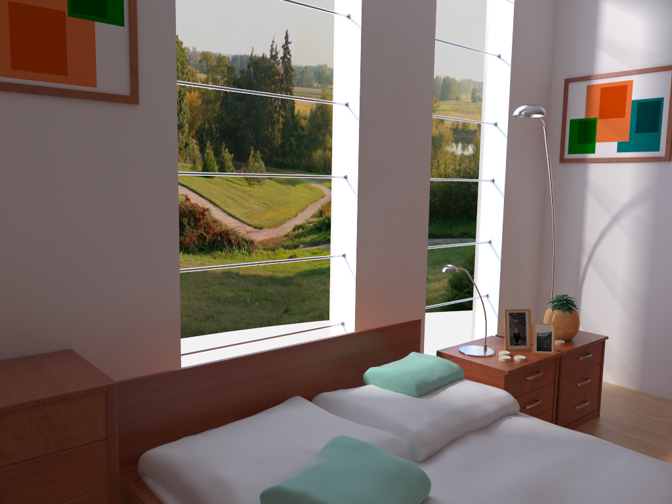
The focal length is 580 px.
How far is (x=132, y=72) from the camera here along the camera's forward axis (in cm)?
196

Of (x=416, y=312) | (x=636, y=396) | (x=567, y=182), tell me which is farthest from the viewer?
(x=567, y=182)

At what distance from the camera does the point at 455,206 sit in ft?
18.0

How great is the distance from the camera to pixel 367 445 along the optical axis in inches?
66.3

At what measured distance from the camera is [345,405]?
2.14 meters

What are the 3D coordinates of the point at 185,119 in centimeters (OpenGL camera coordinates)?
(-112, 98, -432)

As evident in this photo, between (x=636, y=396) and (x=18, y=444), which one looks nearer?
(x=18, y=444)

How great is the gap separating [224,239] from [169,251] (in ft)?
8.17

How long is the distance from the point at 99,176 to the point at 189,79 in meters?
2.60

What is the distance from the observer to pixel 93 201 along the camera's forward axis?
1.94m

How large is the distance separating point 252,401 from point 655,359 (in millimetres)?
2447

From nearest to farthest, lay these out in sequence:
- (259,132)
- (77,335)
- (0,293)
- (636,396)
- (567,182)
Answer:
(0,293)
(77,335)
(636,396)
(567,182)
(259,132)

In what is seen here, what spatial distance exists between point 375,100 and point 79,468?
1939 millimetres

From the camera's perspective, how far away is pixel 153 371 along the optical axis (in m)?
2.14

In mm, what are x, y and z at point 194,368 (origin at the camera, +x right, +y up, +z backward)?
(-477, -393, -1964)

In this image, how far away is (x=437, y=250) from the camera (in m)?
5.48

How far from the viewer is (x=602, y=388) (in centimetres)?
345

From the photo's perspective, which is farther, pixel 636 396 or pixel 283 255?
pixel 283 255

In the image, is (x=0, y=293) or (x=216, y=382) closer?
(x=0, y=293)

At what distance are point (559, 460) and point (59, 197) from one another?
5.99ft

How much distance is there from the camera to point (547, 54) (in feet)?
11.9

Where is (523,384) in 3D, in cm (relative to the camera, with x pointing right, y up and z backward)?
(81, -57, -251)

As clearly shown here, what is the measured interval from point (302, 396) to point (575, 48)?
2734 mm
